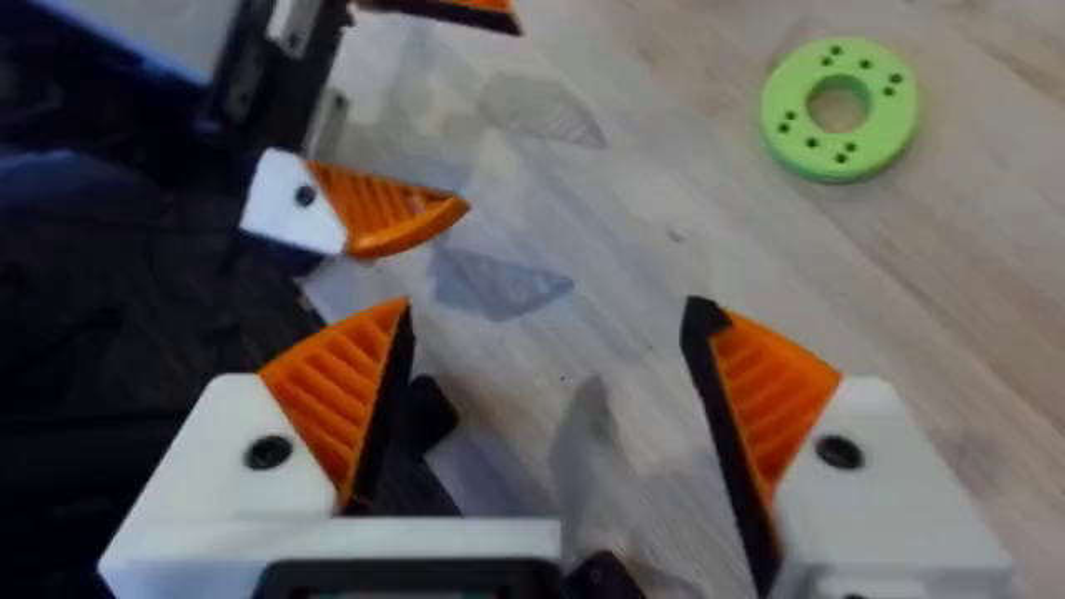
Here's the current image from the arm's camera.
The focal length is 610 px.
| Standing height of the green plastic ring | 2.0 cm. |
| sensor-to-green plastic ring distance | 36.3 cm. |
